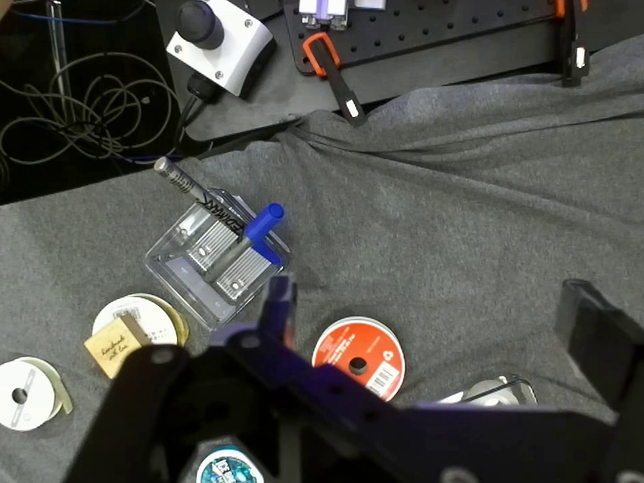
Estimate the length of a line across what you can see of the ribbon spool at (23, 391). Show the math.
Actual size ≈ 8.4 cm
Endpoints: (10, 362), (39, 425)
Apparent size = √((39 − 10)² + (425 − 362)²) = 69 px
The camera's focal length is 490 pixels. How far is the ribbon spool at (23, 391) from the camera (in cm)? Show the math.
Depth = focal length × actual size / apparent size = 490 × 8.4 / 69 = 59.7 cm
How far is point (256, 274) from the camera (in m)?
0.541
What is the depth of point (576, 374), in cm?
54.5
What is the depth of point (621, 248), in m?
0.529
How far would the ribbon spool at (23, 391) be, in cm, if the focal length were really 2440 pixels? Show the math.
Depth = focal length × actual size / apparent size = 2440 × 8.4 / 69 = 297.0 cm
